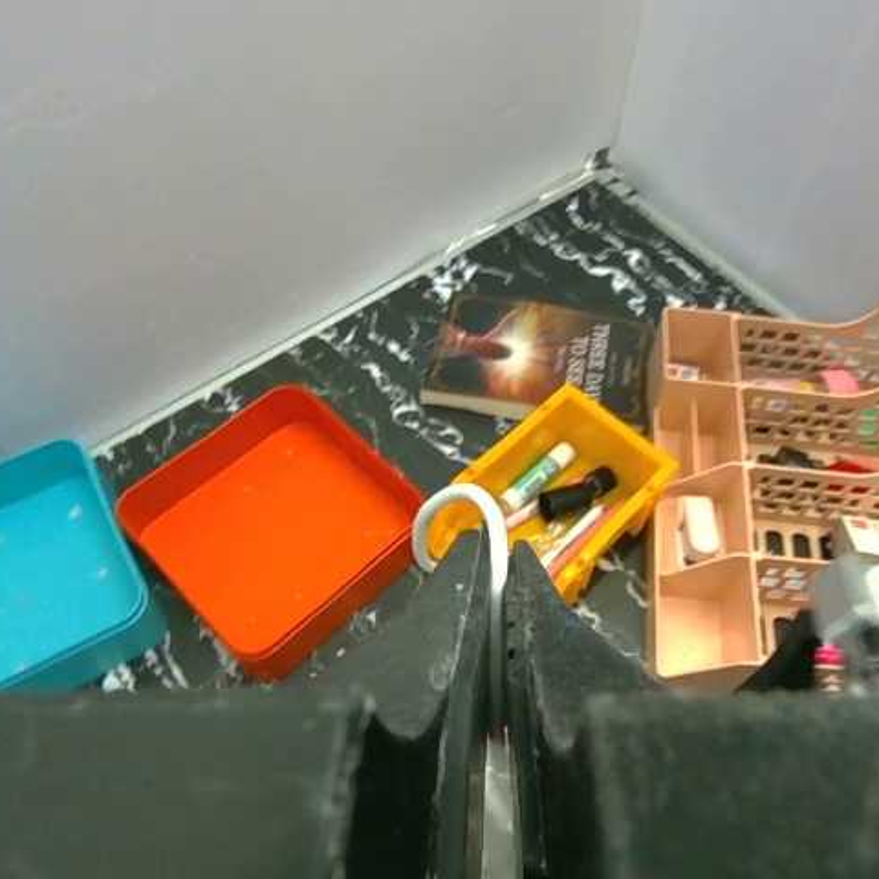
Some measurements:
the orange tray at (271, 517) width across	192 mm
camera range to the orange tray at (271, 517)	679 mm
farther from camera (the light blue tray at (0, 599) vs the book at (519, 347))	the book
